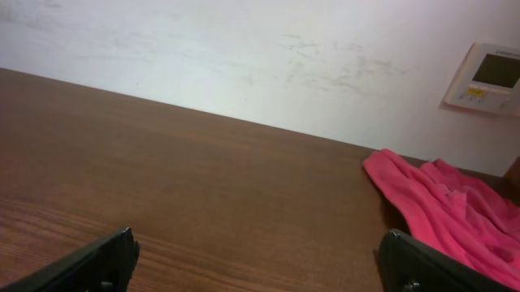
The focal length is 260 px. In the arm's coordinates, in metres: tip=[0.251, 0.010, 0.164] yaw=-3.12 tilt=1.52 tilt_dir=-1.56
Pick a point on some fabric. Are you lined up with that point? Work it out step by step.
Fabric: pixel (463, 220)
Going straight down, the gripper lands: below the picture
Offset right in the picture ≈ 0.328 m
Offset up in the picture ≈ 0.222 m
Picture right, in the arm's axes = (cos(yaw), sin(yaw)) = (cos(-3.12), sin(-3.12)) = (-1.000, -0.022)
Picture up, in the arm's axes = (-sin(yaw), cos(yaw)) = (0.022, -1.000)
Move = offset right * picture right + offset up * picture up = 0.328 * (-1.000, -0.022) + 0.222 * (0.022, -1.000) = (-0.323, -0.229) m
Target = tip + move = (0.251, 0.010) + (-0.323, -0.229) = (-0.072, -0.219) m
Distance to move = sqrt((-0.323)^2 + (-0.229)^2) = 0.396 m
Lined up (within 0.02 m)? 0.396 >= 0.02, so no
